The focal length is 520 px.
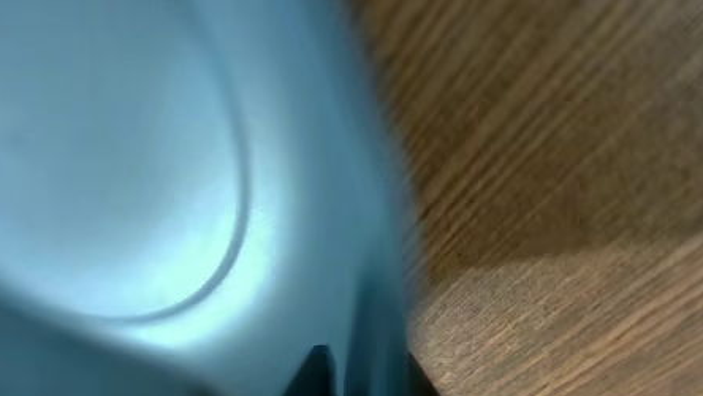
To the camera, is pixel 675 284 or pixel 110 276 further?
pixel 110 276

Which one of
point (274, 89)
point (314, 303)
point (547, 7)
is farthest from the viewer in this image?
point (314, 303)

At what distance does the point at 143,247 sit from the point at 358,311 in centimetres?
5.6

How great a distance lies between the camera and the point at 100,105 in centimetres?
11.3

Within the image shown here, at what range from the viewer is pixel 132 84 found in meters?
0.109

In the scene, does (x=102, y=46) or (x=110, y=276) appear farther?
(x=110, y=276)

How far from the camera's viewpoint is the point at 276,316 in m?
0.130

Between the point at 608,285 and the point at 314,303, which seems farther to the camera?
the point at 314,303

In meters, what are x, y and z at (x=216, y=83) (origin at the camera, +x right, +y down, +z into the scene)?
(-0.027, -0.023, 0.103)

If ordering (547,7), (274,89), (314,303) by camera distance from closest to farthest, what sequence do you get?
(547,7) → (274,89) → (314,303)

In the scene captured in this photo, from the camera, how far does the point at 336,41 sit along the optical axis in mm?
93

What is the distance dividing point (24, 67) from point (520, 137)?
0.347 feet

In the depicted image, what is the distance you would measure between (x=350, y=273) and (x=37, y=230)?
0.084 meters

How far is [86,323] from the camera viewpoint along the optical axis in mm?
148

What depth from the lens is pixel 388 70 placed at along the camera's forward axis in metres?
0.093

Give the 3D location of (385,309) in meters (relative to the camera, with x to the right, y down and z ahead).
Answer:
(0.008, 0.026, 0.122)

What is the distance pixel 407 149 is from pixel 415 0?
2.8 cm

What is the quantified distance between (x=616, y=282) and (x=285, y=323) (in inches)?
3.03

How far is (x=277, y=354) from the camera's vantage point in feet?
0.444

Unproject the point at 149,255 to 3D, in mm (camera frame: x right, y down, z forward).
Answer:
(-50, 14, 131)

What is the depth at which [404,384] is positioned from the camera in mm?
76

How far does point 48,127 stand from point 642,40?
0.123m

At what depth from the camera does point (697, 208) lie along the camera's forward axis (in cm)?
9.1
